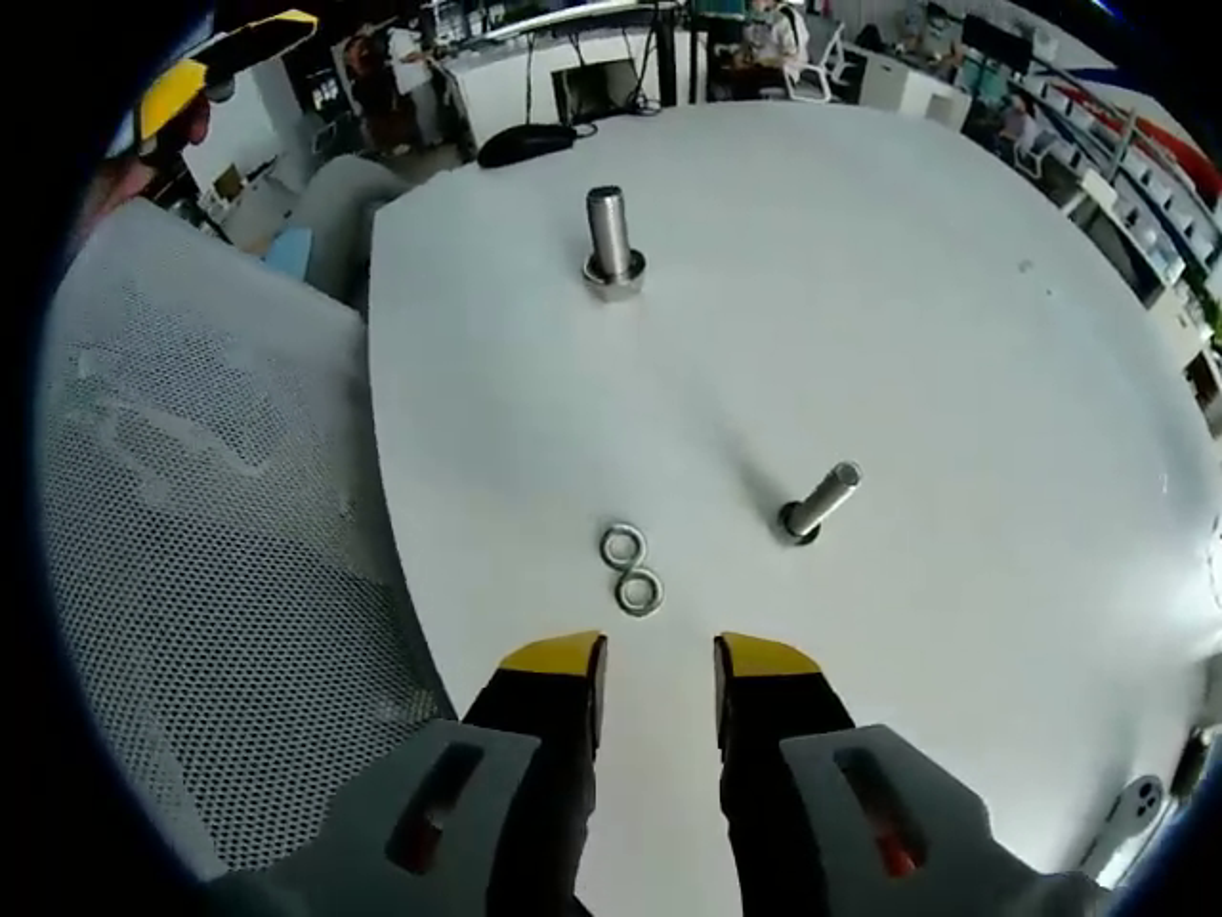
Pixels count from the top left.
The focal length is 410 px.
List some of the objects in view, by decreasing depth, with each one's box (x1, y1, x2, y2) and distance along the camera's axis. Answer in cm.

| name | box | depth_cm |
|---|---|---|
| black computer mouse | [477, 124, 579, 168] | 31.6 |
| silver metal bolt | [582, 185, 645, 302] | 20.6 |
| silver metal bolt | [779, 462, 863, 544] | 13.9 |

